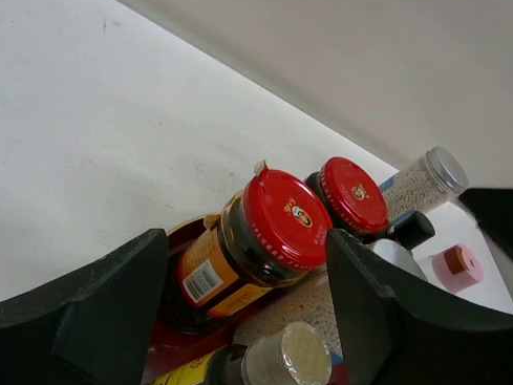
depth of the point at (392, 196)
(in millimeters)
470
Report the depth difference of the white bottle at (398, 253) with respect to the point at (69, 380). (in millimeters)
184
Which is closer to where the photo was taken from, the point at (79, 115) or the yellow-labelled bottle at (245, 377)?
yellow-labelled bottle at (245, 377)
